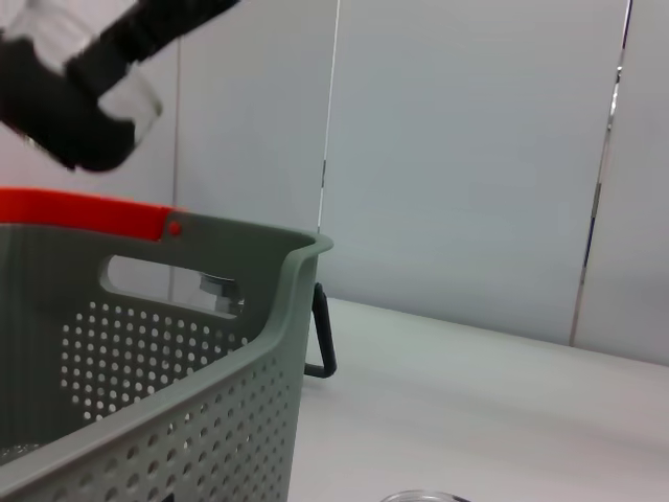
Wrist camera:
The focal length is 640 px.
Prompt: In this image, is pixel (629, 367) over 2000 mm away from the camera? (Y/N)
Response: N

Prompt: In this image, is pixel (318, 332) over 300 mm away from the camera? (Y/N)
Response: Y

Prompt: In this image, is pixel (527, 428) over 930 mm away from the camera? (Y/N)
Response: N

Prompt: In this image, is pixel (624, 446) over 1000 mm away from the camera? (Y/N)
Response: N

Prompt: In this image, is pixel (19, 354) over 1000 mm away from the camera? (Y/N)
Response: N

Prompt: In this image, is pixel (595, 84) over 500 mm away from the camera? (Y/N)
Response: Y

